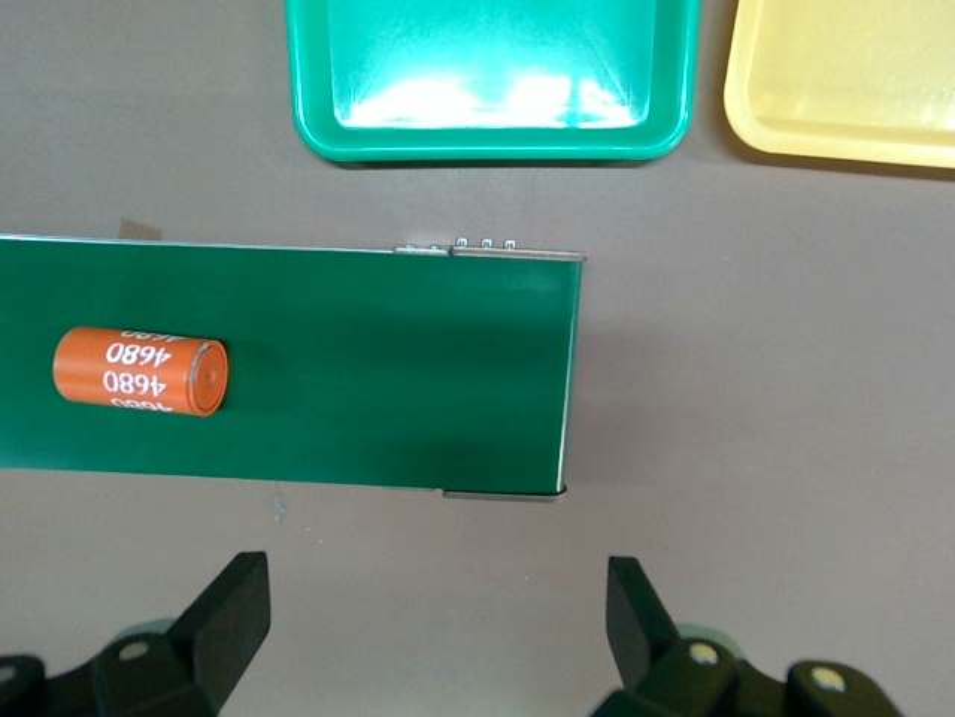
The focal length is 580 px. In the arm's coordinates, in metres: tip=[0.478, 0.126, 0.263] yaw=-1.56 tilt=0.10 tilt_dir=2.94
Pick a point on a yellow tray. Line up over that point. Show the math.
Yellow tray: pixel (830, 78)
Going straight down, the gripper lands at: (466, 390)
Gap right in the image ≈ 0.238 m
Gap up in the image ≈ 0.192 m
Image right, in the arm's axes = (cos(yaw), sin(yaw)) = (cos(-1.56), sin(-1.56)) = (0.011, -1.000)
Image up, in the arm's axes = (-sin(yaw), cos(yaw)) = (1.000, 0.011)
Move = gap right * image right + gap up * image up = 0.238 * (0.011, -1.000) + 0.192 * (1.000, 0.011) = (0.195, -0.236) m
Target = tip + move = (0.478, 0.126) + (0.195, -0.236) = (0.673, -0.110) m
Distance to move = sqrt(0.195^2 + (-0.236)^2) = 0.306 m
Lined up before moving (within 0.02 m)? 0.306 >= 0.02, so no
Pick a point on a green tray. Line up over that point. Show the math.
Green tray: pixel (415, 78)
Going straight down, the gripper lands at: (466, 390)
Gap right in the image ≈ -0.033 m
Gap up in the image ≈ 0.195 m
Image right, in the arm's axes = (cos(yaw), sin(yaw)) = (cos(-1.56), sin(-1.56)) = (0.011, -1.000)
Image up, in the arm's axes = (-sin(yaw), cos(yaw)) = (1.000, 0.011)
Move = gap right * image right + gap up * image up = -0.033 * (0.011, -1.000) + 0.195 * (1.000, 0.011) = (0.195, 0.035) m
Target = tip + move = (0.478, 0.126) + (0.195, 0.035) = (0.673, 0.161) m
Distance to move = sqrt(0.195^2 + 0.035^2) = 0.198 m
Lined up before moving (within 0.02 m)? 0.198 >= 0.02, so no
